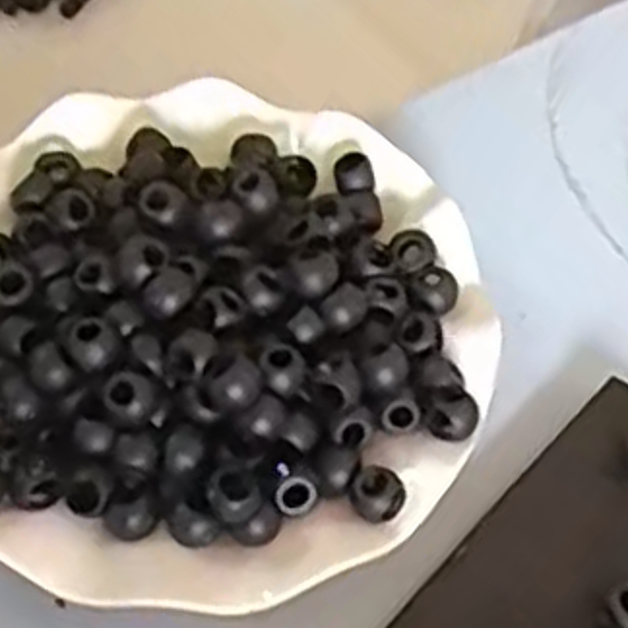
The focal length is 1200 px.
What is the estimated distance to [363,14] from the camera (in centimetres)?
58.9

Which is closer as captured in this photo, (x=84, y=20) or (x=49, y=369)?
(x=49, y=369)

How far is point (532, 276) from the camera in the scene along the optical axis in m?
0.416

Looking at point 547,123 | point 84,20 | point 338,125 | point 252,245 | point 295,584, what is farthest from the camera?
point 84,20

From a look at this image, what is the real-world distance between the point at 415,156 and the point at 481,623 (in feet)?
0.563

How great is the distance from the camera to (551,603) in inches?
13.24

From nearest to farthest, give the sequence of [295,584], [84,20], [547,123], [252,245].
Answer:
[295,584] < [252,245] < [547,123] < [84,20]

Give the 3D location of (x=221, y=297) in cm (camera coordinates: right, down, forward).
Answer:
(-2.7, -0.5, 35.1)

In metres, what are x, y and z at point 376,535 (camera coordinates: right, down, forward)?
(0.018, 0.063, 0.337)

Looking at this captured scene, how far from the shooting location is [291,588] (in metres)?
0.323

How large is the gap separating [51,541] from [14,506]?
0.014 m

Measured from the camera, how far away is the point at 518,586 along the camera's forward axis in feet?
1.113

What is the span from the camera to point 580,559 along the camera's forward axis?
34.5 cm

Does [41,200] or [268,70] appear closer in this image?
[41,200]

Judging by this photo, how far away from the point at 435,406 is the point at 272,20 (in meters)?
0.301

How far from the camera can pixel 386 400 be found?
351 millimetres

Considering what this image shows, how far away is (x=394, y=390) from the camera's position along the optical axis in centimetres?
35.1

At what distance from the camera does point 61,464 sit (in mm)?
339

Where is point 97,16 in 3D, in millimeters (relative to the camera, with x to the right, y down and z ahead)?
(-103, -141, 580)

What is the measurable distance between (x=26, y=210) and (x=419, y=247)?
0.415 ft

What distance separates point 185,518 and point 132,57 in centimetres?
30.2

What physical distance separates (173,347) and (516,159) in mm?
166
